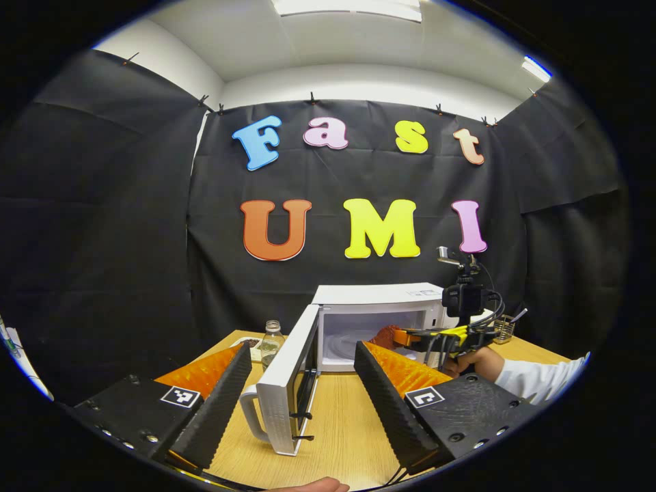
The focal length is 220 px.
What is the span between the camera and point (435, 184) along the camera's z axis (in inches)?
37.58

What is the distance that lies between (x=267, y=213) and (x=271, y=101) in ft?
2.716

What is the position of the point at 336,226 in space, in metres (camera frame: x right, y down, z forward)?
(0.037, -0.095, 0.931)

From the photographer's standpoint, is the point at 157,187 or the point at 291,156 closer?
the point at 157,187

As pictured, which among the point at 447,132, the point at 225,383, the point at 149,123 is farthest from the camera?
the point at 447,132

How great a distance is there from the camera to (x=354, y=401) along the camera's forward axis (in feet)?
1.190

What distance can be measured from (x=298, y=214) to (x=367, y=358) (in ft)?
2.786

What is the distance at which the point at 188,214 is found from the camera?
2.692 feet

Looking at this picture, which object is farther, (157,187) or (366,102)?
(366,102)

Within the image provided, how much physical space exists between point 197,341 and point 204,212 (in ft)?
2.215

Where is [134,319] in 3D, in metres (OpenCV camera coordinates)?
(-0.696, 0.305, 0.515)

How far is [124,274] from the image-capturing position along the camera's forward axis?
508 mm

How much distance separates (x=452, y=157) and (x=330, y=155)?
65.1 cm

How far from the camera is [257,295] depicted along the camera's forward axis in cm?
86.2

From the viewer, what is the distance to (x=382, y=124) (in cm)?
97.8

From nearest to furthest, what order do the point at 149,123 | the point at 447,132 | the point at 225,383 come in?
the point at 225,383, the point at 149,123, the point at 447,132

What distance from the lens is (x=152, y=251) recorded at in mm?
633

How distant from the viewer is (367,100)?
3.299 feet

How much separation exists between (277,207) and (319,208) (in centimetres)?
18.2

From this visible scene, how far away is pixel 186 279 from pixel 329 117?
114.7cm

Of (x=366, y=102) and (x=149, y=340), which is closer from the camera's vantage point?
(x=149, y=340)

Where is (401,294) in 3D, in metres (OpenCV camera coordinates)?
(0.198, 0.146, 0.548)

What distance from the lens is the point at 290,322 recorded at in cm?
86.3
